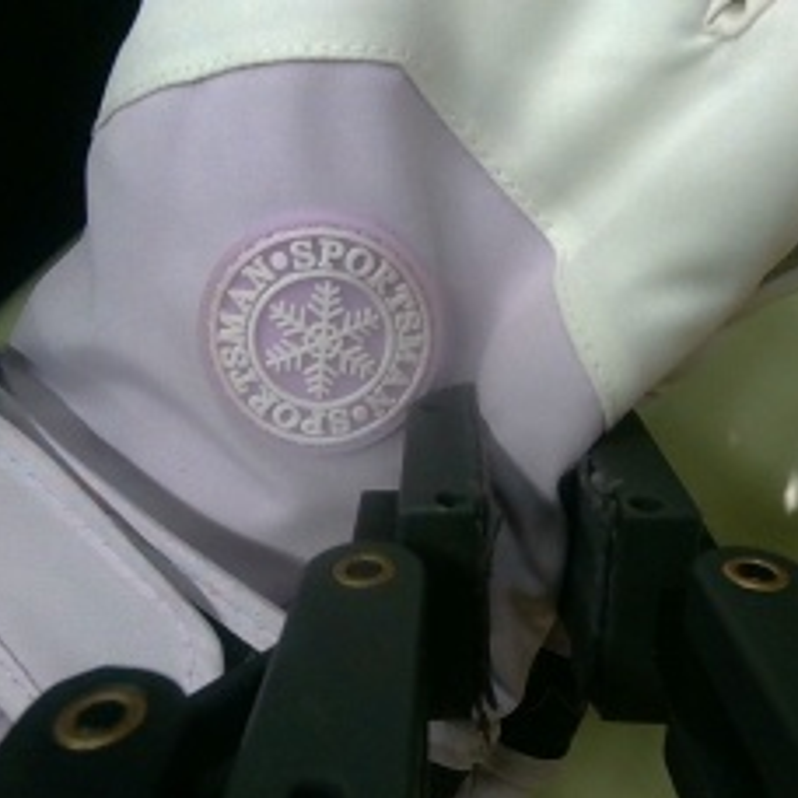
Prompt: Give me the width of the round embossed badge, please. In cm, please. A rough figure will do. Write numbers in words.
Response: three centimetres

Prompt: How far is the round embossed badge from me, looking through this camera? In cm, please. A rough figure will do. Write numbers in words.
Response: ten centimetres

